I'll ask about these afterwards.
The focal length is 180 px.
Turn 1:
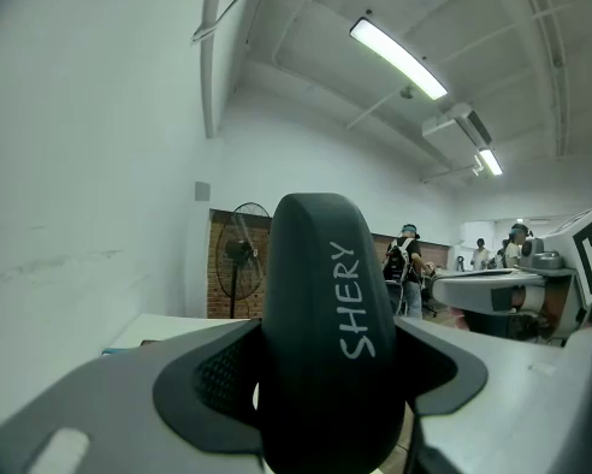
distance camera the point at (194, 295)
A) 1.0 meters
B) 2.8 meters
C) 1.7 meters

C)

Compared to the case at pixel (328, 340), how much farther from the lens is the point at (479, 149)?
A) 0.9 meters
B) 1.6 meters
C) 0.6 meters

B)

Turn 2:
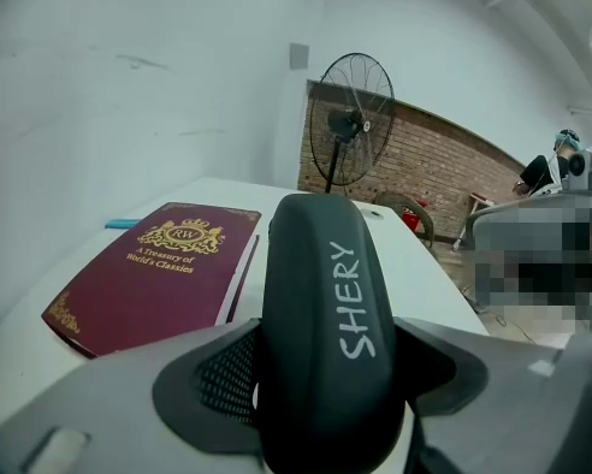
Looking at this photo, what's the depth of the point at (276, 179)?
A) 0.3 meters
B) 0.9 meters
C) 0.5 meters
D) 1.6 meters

D)

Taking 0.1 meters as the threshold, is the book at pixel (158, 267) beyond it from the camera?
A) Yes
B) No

A)

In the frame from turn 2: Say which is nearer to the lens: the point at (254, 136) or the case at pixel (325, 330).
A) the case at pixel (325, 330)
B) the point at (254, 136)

A)

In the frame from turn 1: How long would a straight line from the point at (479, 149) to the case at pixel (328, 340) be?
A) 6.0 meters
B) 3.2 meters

B)

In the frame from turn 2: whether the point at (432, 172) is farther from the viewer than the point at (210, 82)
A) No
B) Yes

B)

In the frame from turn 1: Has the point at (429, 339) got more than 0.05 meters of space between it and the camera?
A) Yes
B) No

A)

